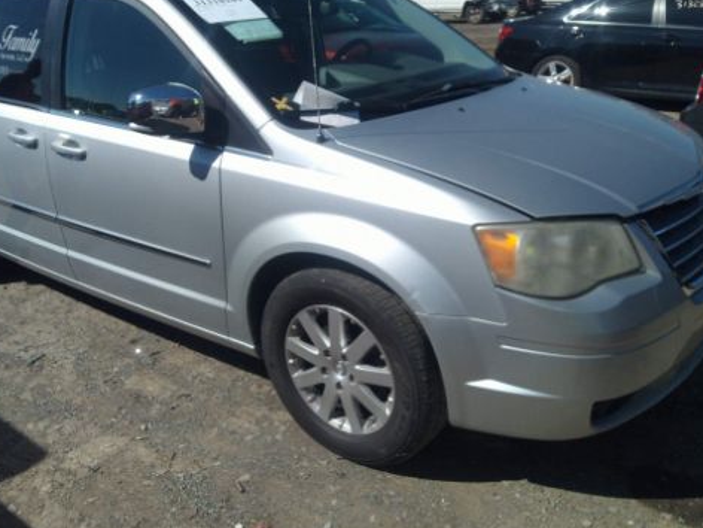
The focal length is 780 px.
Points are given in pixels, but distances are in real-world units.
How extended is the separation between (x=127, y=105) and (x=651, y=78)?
23.4ft

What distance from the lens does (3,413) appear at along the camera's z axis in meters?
3.44

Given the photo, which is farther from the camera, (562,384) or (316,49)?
(316,49)

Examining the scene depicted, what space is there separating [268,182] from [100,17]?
1326 mm

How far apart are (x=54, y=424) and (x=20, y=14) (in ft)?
6.77

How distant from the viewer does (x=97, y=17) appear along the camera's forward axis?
135 inches

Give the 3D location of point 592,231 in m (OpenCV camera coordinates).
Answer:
(0.74, -0.10, 2.44)

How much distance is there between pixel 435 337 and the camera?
2536mm

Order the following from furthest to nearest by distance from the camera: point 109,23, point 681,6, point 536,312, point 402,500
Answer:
1. point 681,6
2. point 109,23
3. point 402,500
4. point 536,312

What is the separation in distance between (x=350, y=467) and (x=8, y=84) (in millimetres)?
2603

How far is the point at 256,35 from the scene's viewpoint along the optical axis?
3170mm

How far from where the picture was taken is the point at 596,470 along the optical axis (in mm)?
2957

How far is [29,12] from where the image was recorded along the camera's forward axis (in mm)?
3768

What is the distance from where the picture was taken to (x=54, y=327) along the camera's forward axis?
14.0ft

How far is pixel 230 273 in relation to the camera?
3049 millimetres

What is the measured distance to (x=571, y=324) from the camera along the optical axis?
2.38 metres

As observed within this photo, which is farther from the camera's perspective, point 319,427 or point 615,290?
point 319,427

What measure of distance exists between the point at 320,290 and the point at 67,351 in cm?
190

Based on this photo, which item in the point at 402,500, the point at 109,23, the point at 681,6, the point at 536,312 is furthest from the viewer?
the point at 681,6

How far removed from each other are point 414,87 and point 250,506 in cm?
182

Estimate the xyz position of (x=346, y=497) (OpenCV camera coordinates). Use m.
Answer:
(-0.02, 0.84, 2.85)

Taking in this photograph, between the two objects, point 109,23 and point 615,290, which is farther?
point 109,23

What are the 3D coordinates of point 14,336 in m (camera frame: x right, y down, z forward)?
(-1.85, 0.40, 4.19)
